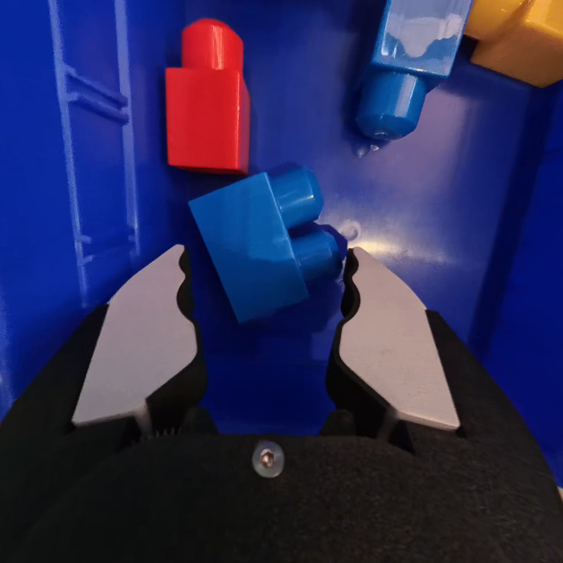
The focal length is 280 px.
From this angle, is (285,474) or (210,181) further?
(210,181)

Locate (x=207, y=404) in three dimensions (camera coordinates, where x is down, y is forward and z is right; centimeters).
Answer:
(6.4, 15.1, -4.0)

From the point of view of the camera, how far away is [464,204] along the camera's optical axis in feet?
0.494

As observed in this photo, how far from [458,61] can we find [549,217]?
0.286 feet

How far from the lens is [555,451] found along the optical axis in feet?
0.453

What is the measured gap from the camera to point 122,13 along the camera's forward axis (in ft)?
0.282

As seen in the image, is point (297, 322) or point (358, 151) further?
point (297, 322)

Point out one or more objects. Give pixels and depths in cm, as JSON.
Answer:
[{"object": "blue one-stud block", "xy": [414, 29], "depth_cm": 10.0}, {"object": "blue plastic bin", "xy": [30, 147], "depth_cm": 6.5}, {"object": "red one-stud plastic block", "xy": [205, 111], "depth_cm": 10.9}, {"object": "blue two-stud plastic block", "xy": [252, 248], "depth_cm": 12.7}]

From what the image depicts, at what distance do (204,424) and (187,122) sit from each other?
11.1cm

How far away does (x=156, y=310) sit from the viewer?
0.282 ft

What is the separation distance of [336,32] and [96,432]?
0.583 ft

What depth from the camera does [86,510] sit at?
0.145ft

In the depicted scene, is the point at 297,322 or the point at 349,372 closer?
the point at 349,372

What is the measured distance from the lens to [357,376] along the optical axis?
2.78 inches

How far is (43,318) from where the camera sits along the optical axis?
76mm

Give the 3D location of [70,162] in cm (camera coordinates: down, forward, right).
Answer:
(-3.5, 7.7, -6.2)

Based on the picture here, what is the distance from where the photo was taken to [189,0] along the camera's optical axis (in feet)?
0.401

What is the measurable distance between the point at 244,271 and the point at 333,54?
115mm
